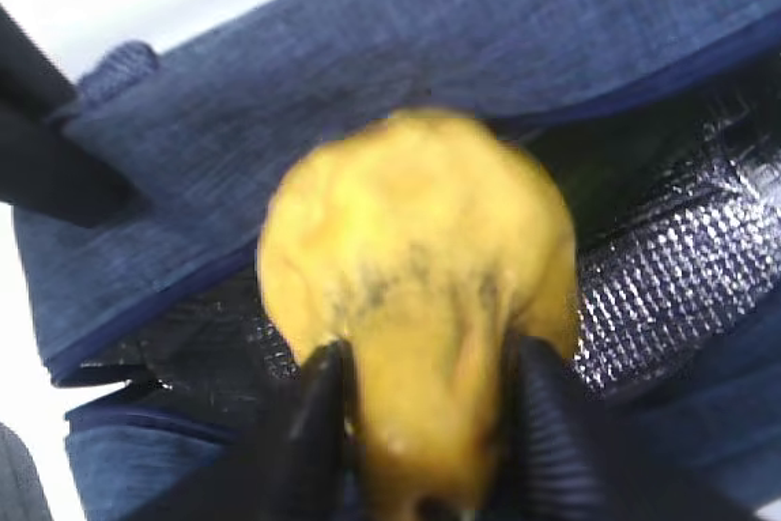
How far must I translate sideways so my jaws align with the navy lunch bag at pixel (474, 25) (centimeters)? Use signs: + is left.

-0.9

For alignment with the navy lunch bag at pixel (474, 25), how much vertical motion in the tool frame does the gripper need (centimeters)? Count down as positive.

-6.0

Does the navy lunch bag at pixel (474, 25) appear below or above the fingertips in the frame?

above

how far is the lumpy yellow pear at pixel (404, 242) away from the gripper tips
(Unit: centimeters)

3.1

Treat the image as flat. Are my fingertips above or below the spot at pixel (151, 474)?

above

